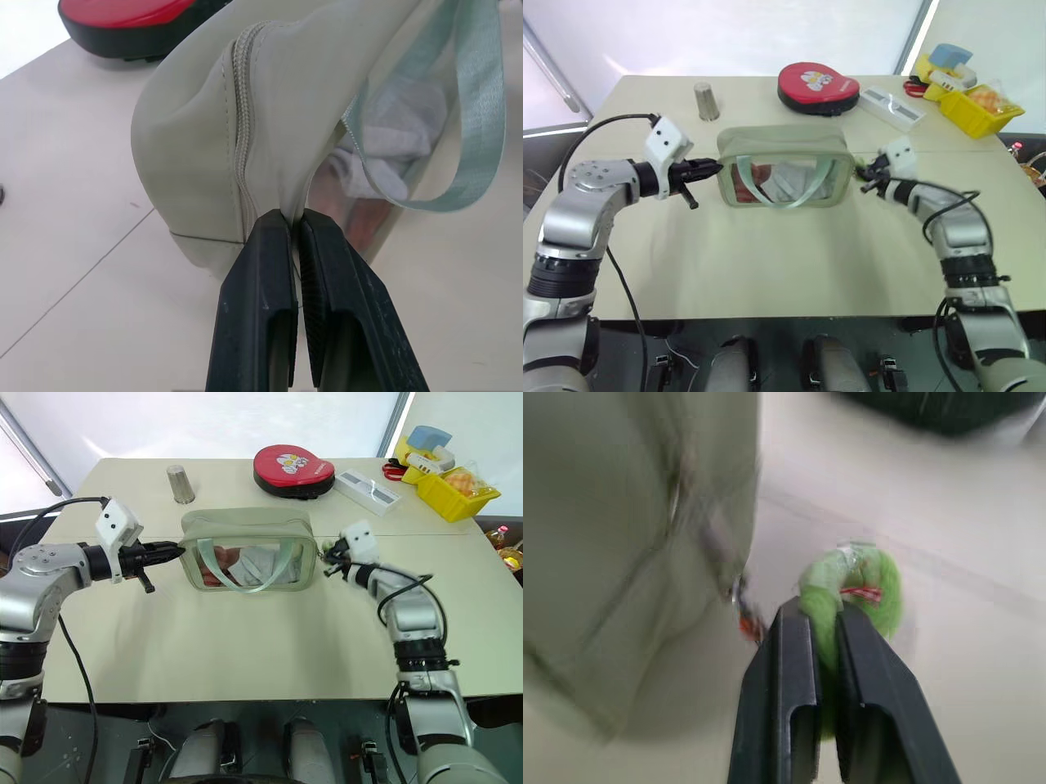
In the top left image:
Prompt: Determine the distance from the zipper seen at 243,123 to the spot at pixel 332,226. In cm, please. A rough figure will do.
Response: 5

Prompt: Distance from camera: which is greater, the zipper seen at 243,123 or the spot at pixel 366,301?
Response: zipper seen at 243,123

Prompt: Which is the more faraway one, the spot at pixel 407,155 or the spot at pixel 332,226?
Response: spot at pixel 407,155

